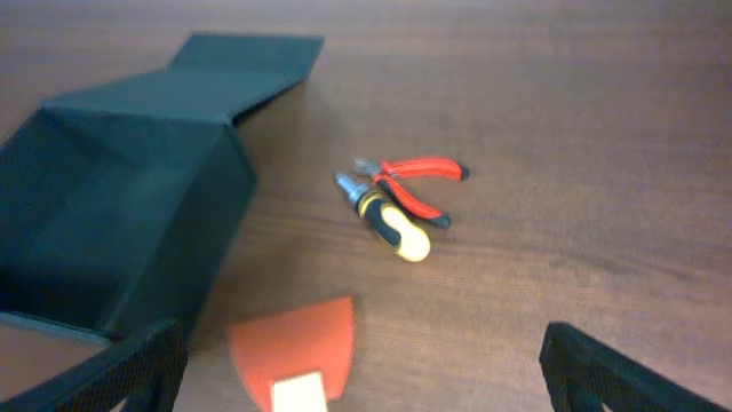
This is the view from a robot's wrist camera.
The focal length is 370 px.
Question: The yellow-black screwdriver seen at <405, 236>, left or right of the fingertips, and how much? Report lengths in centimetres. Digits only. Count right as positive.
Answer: 3.2

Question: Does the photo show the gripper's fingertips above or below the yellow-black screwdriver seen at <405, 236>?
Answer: below

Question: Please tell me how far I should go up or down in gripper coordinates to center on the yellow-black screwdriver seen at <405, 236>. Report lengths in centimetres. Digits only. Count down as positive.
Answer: 7.3

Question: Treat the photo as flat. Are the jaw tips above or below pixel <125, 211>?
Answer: below

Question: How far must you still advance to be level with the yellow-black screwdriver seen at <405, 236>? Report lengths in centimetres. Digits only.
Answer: 18.5

